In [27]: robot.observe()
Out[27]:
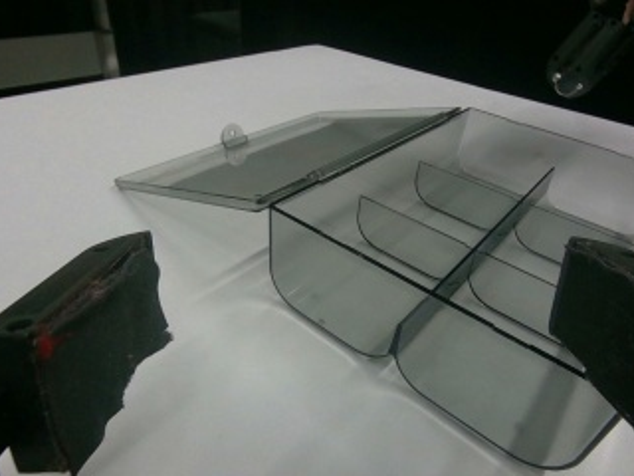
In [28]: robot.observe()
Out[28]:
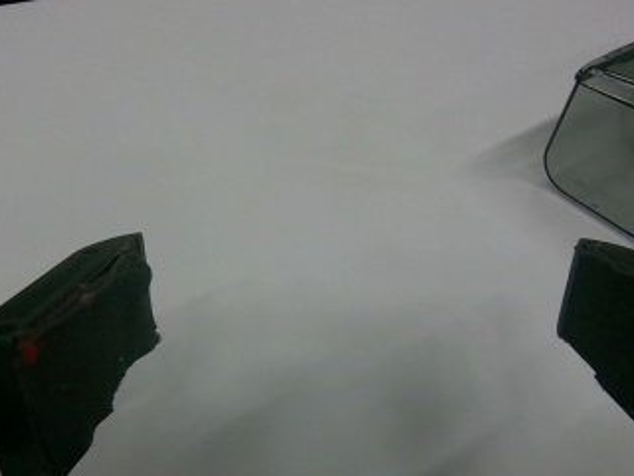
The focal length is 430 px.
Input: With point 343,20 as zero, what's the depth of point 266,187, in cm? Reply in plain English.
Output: About -12.5 centimeters.
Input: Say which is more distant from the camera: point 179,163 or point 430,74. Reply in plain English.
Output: My answer is point 430,74.
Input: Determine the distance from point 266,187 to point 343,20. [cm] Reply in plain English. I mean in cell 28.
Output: Estimated: 18.9 centimeters.
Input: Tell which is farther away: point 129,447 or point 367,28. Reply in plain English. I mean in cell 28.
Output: It would be point 367,28.
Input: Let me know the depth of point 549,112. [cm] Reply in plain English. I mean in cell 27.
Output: It's roughly 43.4 centimeters from the lens.
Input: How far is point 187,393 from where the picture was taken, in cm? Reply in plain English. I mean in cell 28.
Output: Somewhere near 12.4 centimeters.
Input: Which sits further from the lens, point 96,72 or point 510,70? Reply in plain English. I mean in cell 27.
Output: Point 96,72.
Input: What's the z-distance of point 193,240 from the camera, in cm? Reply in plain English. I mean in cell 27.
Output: I'd estimate 21.5 centimeters.
